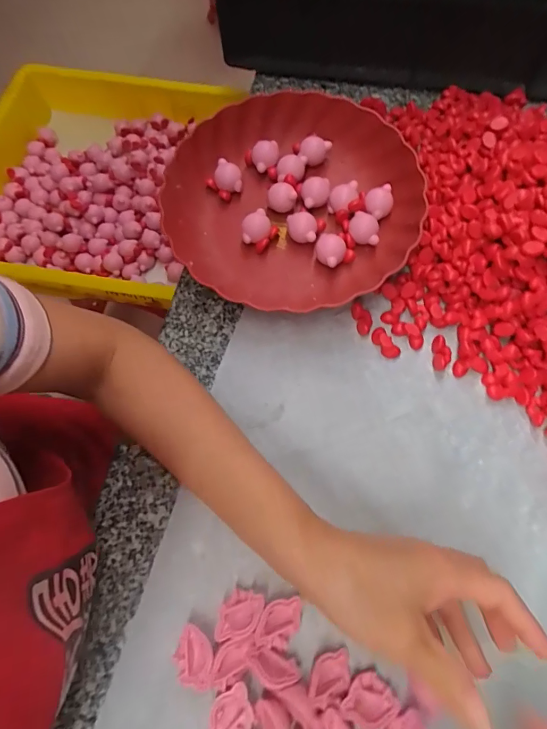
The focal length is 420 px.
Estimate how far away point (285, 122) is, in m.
0.393
